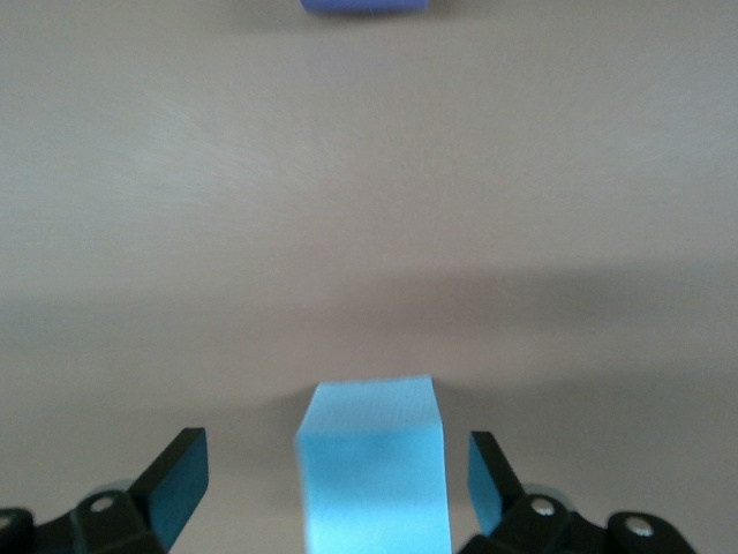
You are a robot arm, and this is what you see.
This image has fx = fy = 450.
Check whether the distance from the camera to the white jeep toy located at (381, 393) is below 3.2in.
I can't find the white jeep toy in this picture.
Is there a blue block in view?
Yep.
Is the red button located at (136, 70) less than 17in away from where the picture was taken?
I don't see any red button in this image.
